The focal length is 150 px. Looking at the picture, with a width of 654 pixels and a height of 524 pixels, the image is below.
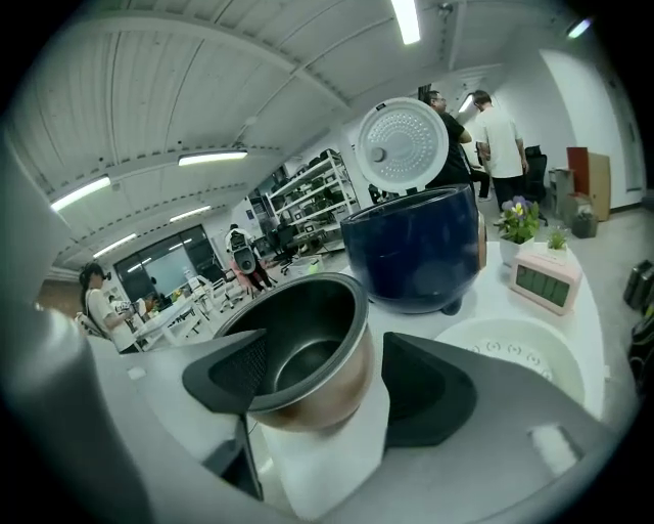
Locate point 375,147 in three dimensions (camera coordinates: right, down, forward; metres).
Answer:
(0.153, -0.324, 0.391)

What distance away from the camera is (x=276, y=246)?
12.082 ft

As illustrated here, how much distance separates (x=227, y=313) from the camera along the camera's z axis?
253.6 centimetres

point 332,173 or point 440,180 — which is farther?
point 332,173

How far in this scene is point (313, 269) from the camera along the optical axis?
103.07 inches

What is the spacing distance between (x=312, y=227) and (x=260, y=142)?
2190 mm

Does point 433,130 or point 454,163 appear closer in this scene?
point 433,130

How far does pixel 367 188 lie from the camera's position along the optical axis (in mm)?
2870

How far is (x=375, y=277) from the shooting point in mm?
255

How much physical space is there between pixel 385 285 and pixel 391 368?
18.8cm

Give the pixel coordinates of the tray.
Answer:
[511,349]

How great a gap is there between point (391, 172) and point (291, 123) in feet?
10.457

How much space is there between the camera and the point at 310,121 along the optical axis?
254.2cm

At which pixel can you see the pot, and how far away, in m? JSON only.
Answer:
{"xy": [300, 349], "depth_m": 0.292}

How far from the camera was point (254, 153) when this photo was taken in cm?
275.9

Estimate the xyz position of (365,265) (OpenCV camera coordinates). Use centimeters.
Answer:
(7.2, 1.5, 26.4)

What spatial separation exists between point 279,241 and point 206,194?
2.535 metres

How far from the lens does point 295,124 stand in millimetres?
2486

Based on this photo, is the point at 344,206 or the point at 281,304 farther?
the point at 344,206
